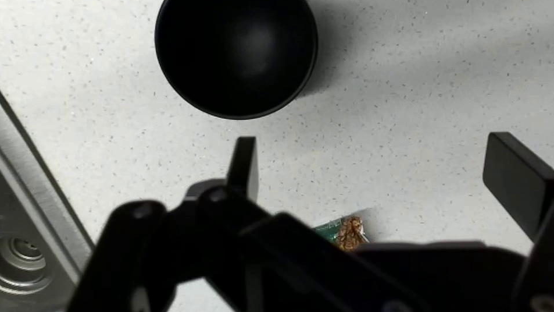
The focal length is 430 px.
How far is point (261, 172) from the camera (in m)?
0.43
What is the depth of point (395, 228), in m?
0.46
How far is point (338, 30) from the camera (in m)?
0.38
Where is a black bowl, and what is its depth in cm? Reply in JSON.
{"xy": [237, 42], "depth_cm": 37.5}
